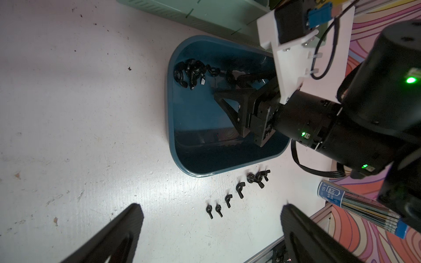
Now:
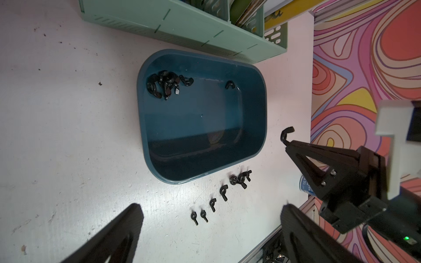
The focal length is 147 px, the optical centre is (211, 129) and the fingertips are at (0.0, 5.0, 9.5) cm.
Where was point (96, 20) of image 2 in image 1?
[129, 1]
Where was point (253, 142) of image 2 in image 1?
[275, 141]
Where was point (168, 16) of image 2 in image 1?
out of view
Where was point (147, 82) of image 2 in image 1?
[174, 70]
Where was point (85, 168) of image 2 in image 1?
[111, 152]
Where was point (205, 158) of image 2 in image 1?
[225, 152]
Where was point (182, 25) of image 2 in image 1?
[215, 9]
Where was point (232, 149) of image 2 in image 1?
[252, 146]
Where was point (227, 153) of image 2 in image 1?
[248, 150]
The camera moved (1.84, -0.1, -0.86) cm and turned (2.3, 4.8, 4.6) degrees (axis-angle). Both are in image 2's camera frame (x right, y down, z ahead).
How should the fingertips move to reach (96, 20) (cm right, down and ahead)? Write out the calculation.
In image 1: (129, 1)
Lens distortion: small
Without the rotation = (129, 1) rotated by (-2.3, -4.8, -4.6) degrees = (105, 12)
Shift in x = 105 − 96 = 9 px, too small to triangulate
Estimated depth ≈ 17.8 cm
Right of the camera ≈ -14.0 cm
Down from the camera ≈ -12.4 cm
Offset = (right, down, depth) − fingertips = (-14.0, -12.4, 17.8) − (0.0, 5.0, 9.5) = (-14.0, -17.4, 8.3) cm
Between the fingers? no
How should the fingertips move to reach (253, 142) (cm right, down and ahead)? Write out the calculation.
In image 1: (275, 141)
Lens distortion: small
Without the rotation = (275, 141) rotated by (-2.3, -4.8, -4.6) degrees = (262, 142)
Shift in x = 262 − 253 = 9 px, too small to triangulate
Estimated depth ≈ 32.0 cm
Right of the camera = (x − centre x) × depth / focal length = (253 − 211) × 32.0 / 147 = 9.1 cm
Down from the camera = (y − centre y) × depth / focal length = (142 − 129) × 32.0 / 147 = 2.8 cm
Offset = (right, down, depth) − fingertips = (9.1, 2.8, 32.0) − (0.0, 5.0, 9.5) = (9.1, -2.2, 22.5) cm
Between the fingers? no
